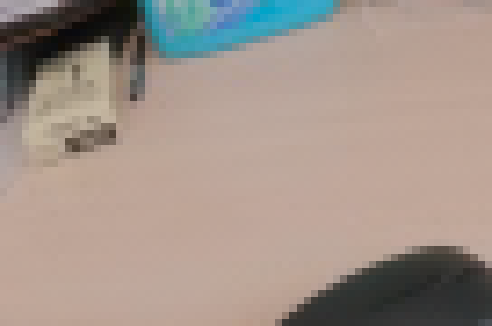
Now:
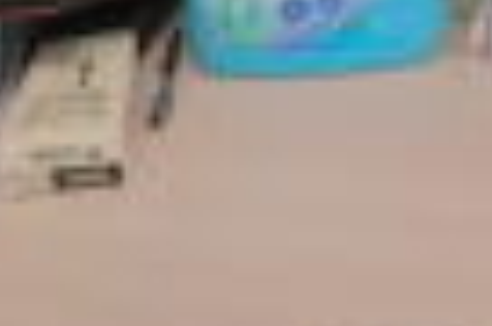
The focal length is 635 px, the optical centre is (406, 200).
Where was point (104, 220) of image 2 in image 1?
[112, 166]
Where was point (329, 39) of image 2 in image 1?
[252, 14]
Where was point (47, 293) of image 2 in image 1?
[75, 212]
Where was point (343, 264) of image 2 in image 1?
[272, 152]
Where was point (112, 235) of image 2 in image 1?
[115, 170]
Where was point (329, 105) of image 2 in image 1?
[258, 60]
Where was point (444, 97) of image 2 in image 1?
[344, 38]
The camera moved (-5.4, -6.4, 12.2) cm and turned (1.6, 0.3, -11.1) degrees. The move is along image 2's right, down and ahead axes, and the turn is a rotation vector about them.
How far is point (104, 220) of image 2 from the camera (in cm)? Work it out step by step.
In image 1: (112, 166)
Lens distortion: too large to triangulate
Estimated depth ≈ 28.7 cm
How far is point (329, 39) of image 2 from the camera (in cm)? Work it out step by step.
In image 1: (252, 14)
Lens distortion: too large to triangulate
Estimated depth ≈ 40.3 cm
